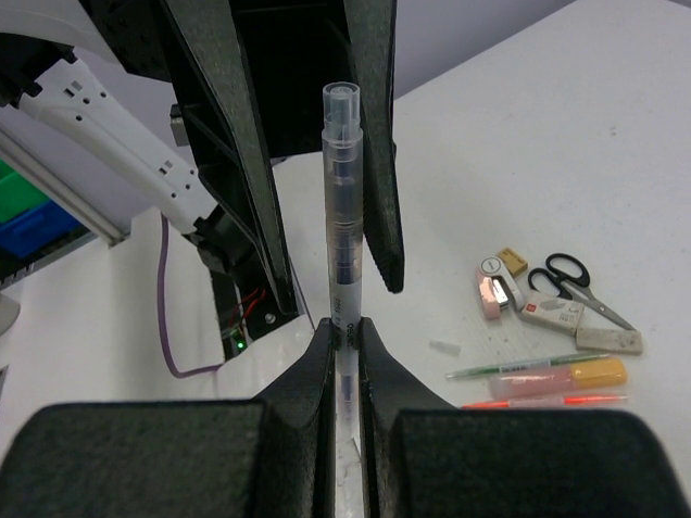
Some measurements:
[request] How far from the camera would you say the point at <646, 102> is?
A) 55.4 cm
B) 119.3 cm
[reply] A
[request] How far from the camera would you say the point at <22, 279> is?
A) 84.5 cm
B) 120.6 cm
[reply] A
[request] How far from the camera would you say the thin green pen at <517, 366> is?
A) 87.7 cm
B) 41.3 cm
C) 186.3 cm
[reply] B
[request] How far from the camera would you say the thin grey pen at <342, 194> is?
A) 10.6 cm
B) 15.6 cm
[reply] A
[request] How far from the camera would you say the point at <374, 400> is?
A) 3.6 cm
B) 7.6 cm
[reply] B
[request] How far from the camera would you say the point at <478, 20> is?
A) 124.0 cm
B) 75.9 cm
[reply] B
